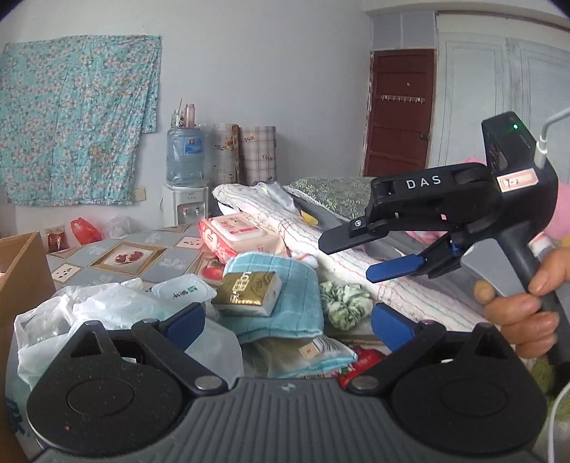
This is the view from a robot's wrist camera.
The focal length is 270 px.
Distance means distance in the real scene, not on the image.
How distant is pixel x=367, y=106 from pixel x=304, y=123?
0.90 metres

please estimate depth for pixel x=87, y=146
1.21 metres

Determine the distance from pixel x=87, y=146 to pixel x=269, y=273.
1.61 metres

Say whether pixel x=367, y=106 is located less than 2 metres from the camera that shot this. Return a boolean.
false

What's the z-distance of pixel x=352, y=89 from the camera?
2.30 metres

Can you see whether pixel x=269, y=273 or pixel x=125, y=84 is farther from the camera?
pixel x=125, y=84

